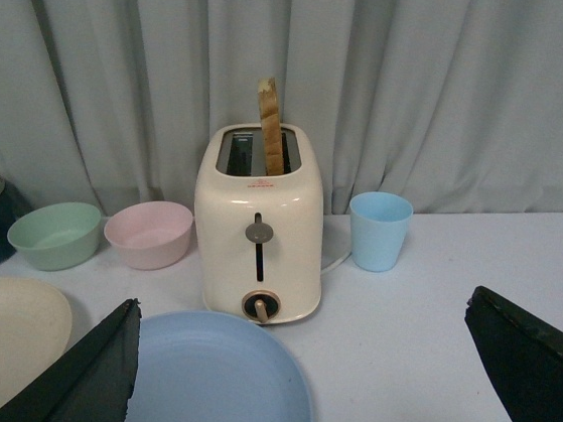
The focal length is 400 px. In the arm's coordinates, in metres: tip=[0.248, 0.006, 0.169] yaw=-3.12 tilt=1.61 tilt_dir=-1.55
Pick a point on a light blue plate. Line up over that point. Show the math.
Light blue plate: at (216, 382)
Where the gripper would land: below the picture
Offset right in the picture ≈ -0.052 m
Offset up in the picture ≈ 0.177 m
Picture right, in the arm's axes = (cos(yaw), sin(yaw)) = (cos(-3.12), sin(-3.12)) = (-1.000, -0.022)
Picture up, in the arm's axes = (-sin(yaw), cos(yaw)) = (0.022, -1.000)
Move = offset right × picture right + offset up × picture up = -0.052 × (-1.000, -0.022) + 0.177 × (0.022, -1.000) = (0.056, -0.176) m
Target = tip + move = (0.248, 0.006) + (0.056, -0.176) = (0.304, -0.170) m
Distance to move = √(0.056² + (-0.176)²) = 0.185 m
Lined up before moving (within 0.02 m)? 0.185 ≥ 0.02, so no
